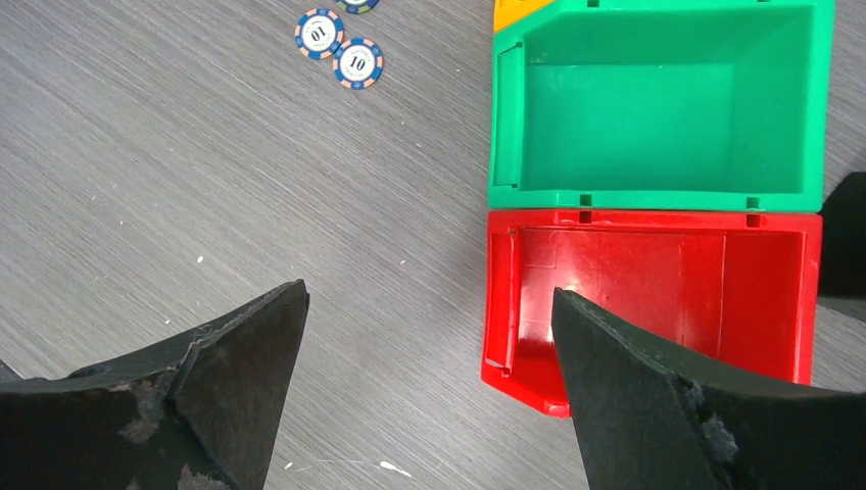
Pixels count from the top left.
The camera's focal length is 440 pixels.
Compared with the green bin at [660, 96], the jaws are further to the left in the image.
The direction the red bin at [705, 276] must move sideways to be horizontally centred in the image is left.
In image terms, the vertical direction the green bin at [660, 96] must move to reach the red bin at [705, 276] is down.
